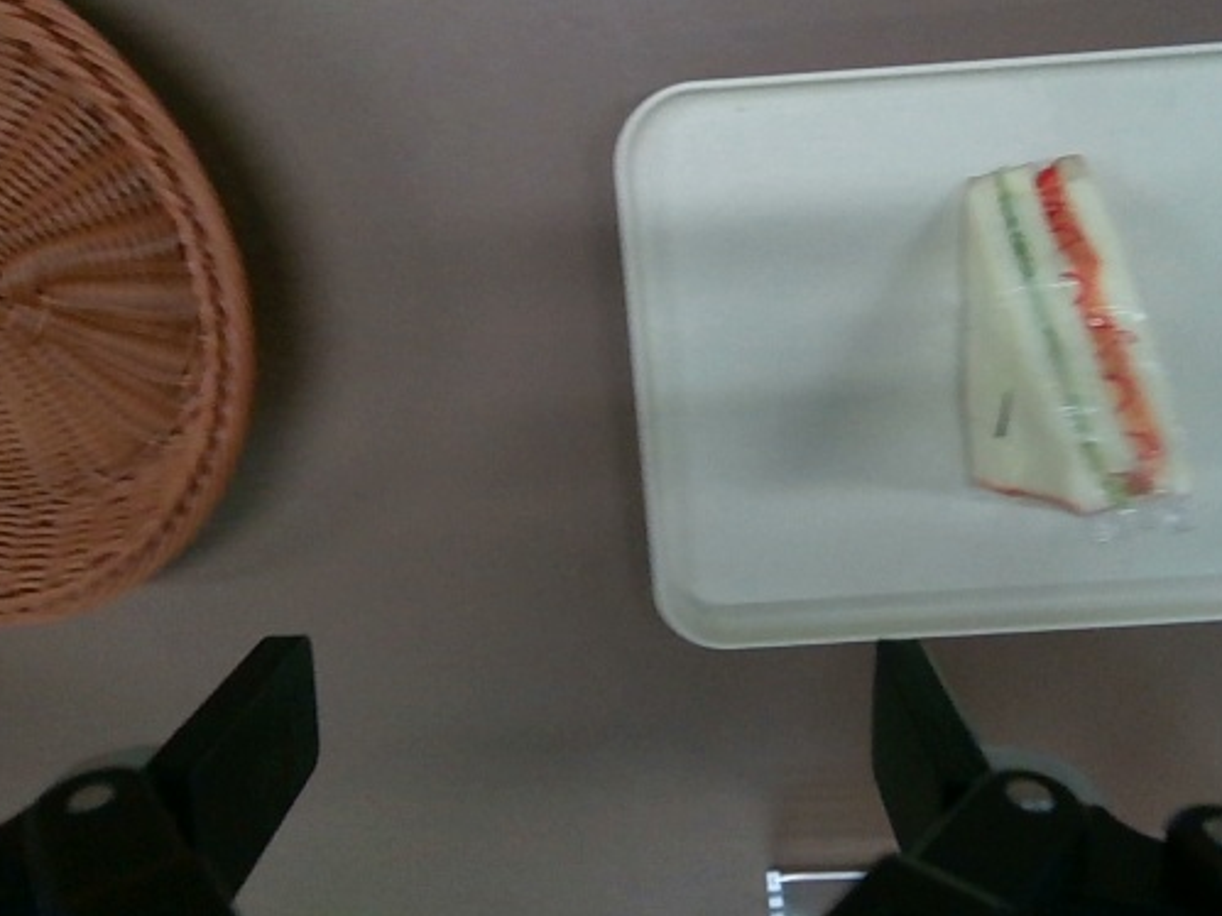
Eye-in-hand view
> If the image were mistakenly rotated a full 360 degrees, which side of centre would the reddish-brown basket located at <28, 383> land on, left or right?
left
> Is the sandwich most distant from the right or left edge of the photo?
left
